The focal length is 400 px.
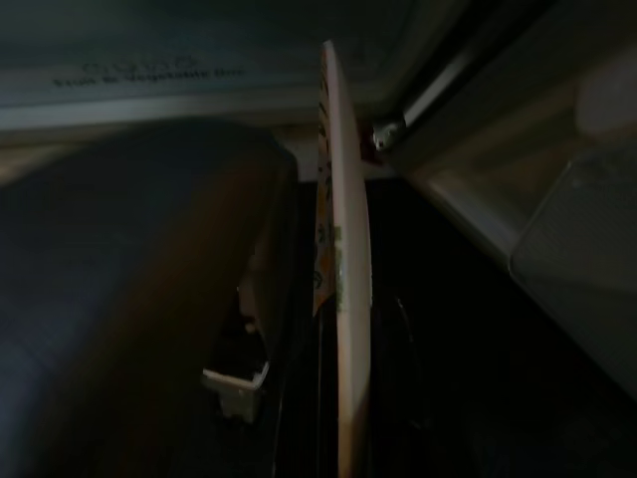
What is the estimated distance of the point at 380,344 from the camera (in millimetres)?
72

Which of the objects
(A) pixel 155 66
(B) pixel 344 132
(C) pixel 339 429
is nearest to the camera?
(C) pixel 339 429

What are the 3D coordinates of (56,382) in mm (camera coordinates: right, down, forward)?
(-44, 24, 66)

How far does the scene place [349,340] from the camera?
0.232 feet

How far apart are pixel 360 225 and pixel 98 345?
2.21 inches

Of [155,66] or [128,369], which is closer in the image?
[128,369]

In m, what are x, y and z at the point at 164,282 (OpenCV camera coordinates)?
(-0.035, 0.010, 0.090)

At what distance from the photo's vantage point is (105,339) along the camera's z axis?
7.5 cm

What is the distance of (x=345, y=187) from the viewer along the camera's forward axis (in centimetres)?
8.3

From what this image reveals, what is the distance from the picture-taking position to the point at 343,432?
2.52 inches

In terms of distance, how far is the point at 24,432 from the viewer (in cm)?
6.6

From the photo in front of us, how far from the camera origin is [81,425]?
6.7 centimetres

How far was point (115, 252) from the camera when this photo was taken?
3.43 inches

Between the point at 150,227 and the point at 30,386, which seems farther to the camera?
the point at 150,227

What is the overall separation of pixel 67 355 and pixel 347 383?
4.9 centimetres

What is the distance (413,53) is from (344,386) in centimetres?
29.4
